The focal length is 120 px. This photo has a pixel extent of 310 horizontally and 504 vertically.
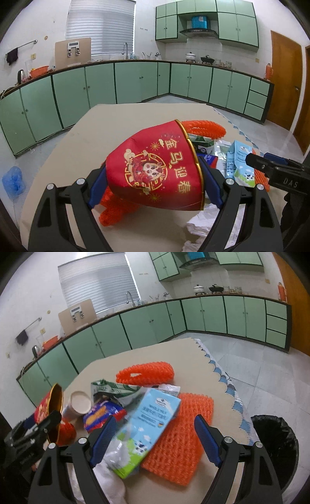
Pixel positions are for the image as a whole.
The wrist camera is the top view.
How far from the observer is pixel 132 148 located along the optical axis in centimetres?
10.4

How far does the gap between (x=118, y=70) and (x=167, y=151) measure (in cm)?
172.4

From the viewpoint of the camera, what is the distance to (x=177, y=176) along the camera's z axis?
8.7 cm

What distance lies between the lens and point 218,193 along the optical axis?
6.4cm

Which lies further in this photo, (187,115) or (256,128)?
(256,128)

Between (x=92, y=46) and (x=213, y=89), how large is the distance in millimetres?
2290

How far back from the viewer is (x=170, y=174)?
0.290ft

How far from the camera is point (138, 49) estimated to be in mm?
2159

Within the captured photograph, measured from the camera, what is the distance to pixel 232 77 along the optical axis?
1611 mm

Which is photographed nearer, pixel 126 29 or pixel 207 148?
pixel 207 148

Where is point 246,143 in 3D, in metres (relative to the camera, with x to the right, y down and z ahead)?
(0.262, 0.047, 0.271)

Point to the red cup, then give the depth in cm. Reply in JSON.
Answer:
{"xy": [155, 171], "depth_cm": 9.1}

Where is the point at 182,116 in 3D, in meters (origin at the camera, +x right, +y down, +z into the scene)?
(0.095, -0.040, 0.419)

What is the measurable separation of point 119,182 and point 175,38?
292.6 centimetres

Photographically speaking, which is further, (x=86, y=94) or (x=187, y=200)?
(x=86, y=94)

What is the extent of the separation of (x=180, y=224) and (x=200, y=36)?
10.085ft

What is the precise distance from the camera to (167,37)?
215.3cm

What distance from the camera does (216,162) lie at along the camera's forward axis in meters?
0.198
